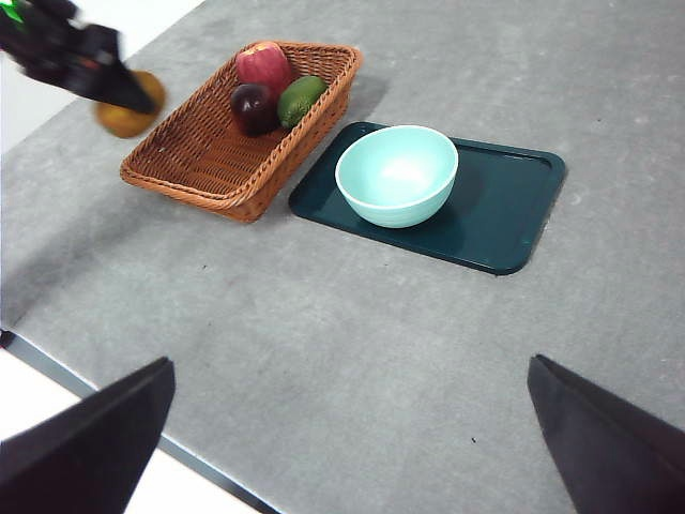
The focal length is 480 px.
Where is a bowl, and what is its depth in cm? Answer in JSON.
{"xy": [396, 174], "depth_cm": 52.1}
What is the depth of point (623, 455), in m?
0.086
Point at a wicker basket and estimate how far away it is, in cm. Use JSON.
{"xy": [196, 160], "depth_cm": 62.2}
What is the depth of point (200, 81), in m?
0.772
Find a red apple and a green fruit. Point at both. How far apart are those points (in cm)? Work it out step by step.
Red apple: at (262, 63), depth ~ 61.8 cm
Green fruit: at (301, 95), depth ~ 57.8 cm
Gap in the image plane ~ 7.6 cm
Depth gap = 61.8 - 57.8 = 4.0 cm
Straight-line distance = sqrt(gap in the image plane**2 + depth gap**2) = sqrt(7.6**2 + 4.0**2) = 8.6 cm
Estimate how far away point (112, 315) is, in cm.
50.1
